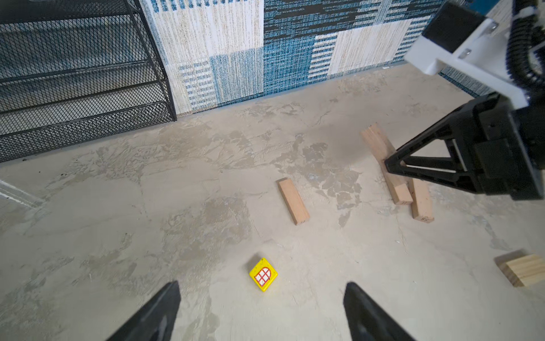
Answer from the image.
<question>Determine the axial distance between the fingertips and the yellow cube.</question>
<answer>10.9 cm</answer>
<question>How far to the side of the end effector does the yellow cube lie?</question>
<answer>Right by 0.5 cm</answer>
